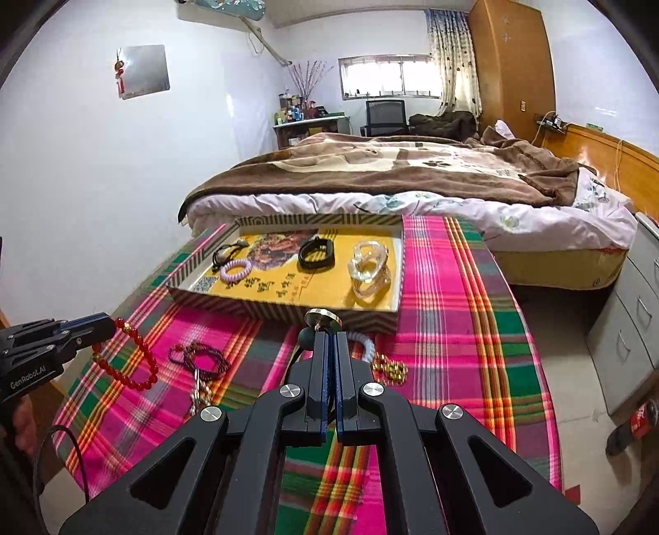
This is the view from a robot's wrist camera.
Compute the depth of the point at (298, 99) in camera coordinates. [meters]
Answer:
2.44 m
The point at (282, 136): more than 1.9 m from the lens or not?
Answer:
Yes
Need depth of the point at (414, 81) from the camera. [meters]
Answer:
2.09 m
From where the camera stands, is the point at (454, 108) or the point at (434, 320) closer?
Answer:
The point at (434, 320)
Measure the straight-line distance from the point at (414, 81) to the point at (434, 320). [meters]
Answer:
3.01 m
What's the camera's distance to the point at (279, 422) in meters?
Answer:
0.06 m
